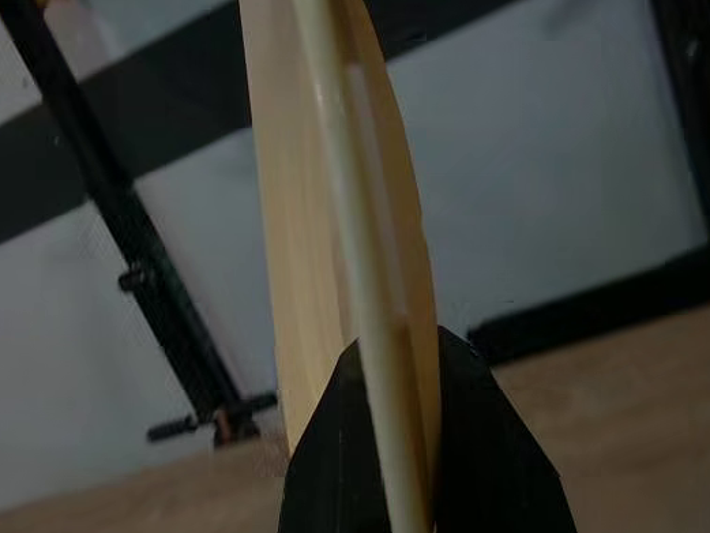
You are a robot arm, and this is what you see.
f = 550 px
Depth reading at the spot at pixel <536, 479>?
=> 0.067m.
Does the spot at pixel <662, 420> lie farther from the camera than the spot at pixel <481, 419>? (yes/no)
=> Yes.
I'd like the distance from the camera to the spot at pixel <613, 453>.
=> 0.353m.
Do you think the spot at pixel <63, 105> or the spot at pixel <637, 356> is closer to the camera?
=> The spot at pixel <637, 356>.
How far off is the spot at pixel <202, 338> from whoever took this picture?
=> 1.010m.
